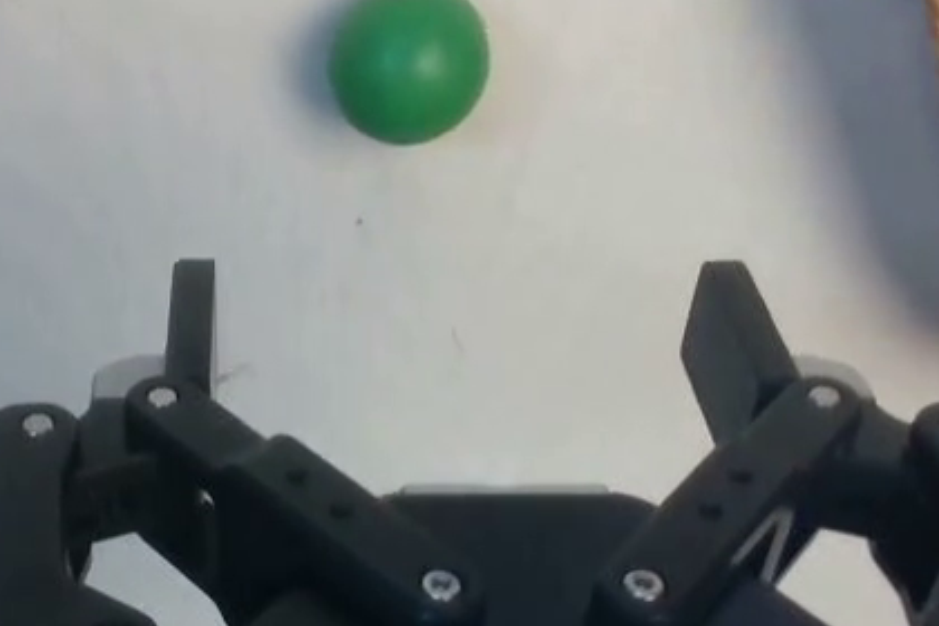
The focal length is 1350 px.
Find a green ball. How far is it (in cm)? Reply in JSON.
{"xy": [410, 59], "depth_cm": 36.1}
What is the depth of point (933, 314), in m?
0.451
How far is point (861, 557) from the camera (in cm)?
51.2
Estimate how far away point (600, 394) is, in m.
0.470
